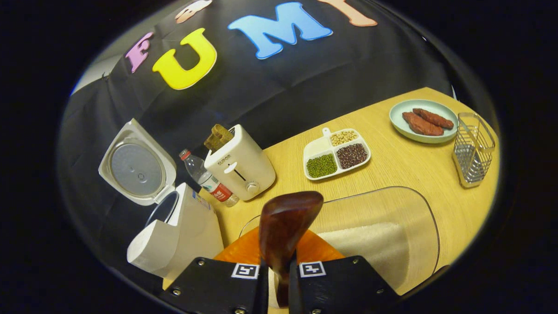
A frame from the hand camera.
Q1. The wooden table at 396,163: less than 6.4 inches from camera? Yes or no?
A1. No

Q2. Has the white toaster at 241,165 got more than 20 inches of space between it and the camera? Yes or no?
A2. No

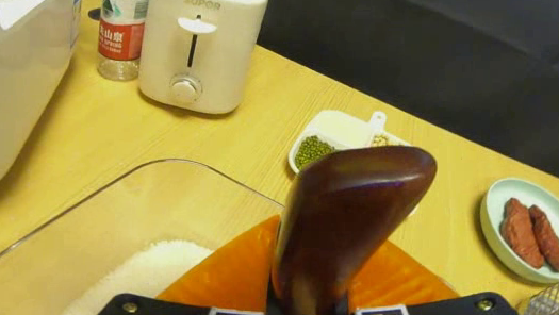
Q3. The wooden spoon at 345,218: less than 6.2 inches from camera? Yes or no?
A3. Yes

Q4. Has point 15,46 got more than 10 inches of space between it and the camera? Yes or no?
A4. No

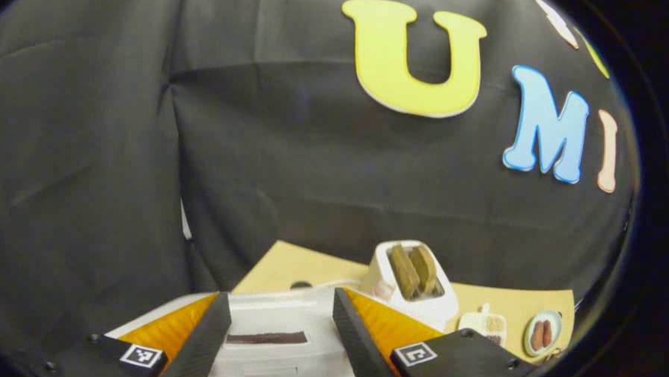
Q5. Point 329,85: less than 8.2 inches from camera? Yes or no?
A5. No

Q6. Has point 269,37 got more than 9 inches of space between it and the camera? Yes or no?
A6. Yes

